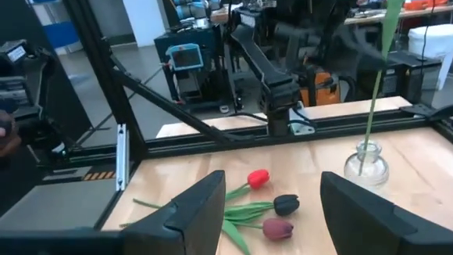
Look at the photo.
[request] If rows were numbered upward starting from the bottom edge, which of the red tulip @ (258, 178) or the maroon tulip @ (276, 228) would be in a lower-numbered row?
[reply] the maroon tulip
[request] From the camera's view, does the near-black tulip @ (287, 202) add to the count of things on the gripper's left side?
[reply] no
